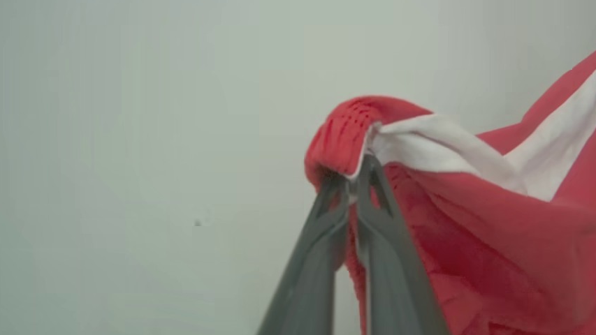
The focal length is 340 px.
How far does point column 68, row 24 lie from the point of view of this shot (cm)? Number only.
33.1
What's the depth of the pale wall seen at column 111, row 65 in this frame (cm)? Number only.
34.3
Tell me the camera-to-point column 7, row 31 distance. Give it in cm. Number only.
31.2
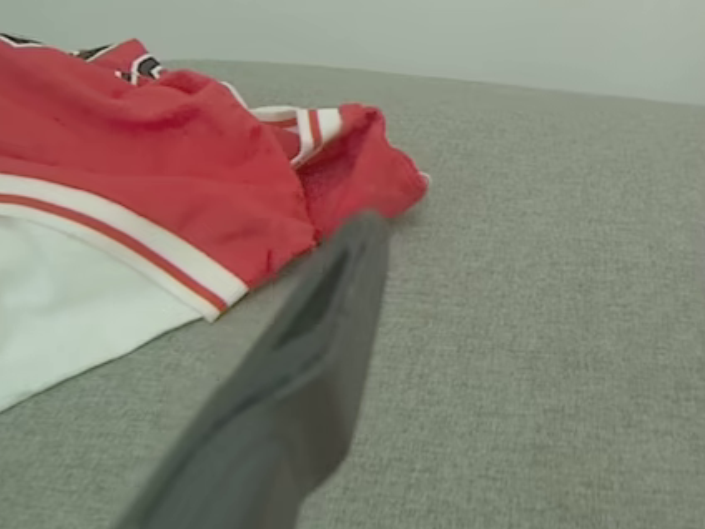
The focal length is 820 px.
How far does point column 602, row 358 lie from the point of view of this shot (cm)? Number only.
26.6
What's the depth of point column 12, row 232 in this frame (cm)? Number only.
30.9
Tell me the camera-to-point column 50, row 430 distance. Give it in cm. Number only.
27.3
